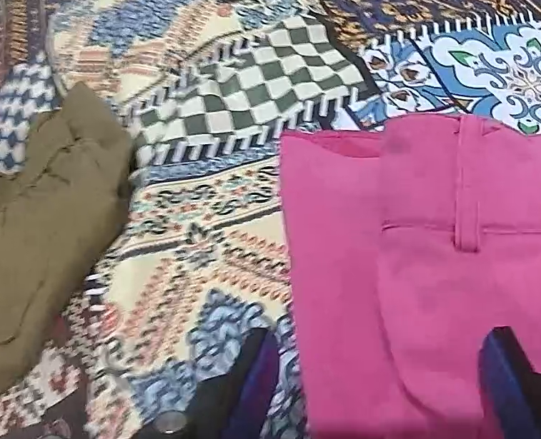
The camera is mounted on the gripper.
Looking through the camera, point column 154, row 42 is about 13.2 in away.
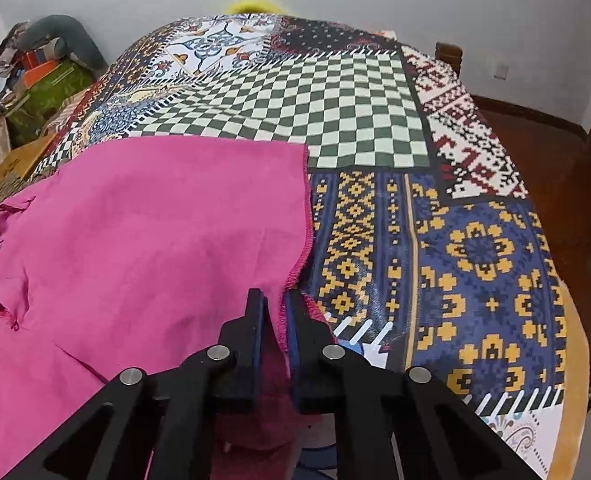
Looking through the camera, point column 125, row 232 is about 6.0 in away.
